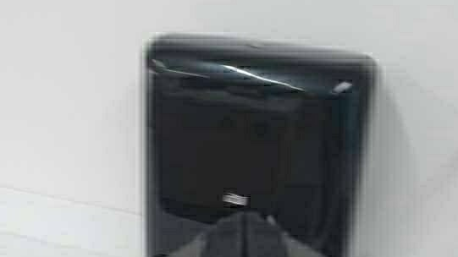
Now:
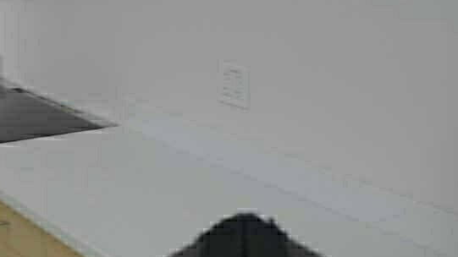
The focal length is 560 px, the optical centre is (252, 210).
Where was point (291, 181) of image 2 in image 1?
out of view
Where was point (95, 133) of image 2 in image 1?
out of view
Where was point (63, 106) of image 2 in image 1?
out of view
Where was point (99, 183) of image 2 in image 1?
out of view
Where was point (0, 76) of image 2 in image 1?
out of view
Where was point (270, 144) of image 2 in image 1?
out of view
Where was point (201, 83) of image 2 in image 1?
out of view
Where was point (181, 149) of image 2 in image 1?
out of view
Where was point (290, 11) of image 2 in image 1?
out of view
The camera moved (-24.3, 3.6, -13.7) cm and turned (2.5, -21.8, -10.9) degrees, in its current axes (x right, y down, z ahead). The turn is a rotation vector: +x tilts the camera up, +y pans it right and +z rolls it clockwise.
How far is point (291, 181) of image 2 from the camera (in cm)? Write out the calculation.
Match in image 1: out of view, so can't triangulate
Depth by eye ≈ 140.9 cm
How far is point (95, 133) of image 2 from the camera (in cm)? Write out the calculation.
Match in image 1: out of view, so can't triangulate
Depth by eye ≈ 171.6 cm
